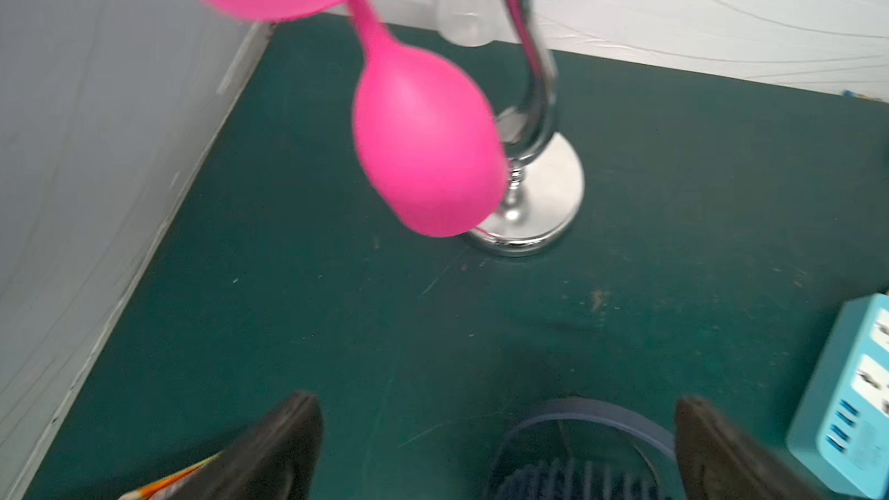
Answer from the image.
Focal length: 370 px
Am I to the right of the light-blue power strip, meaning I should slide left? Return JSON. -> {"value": false}
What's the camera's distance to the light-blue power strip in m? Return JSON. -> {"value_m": 0.29}
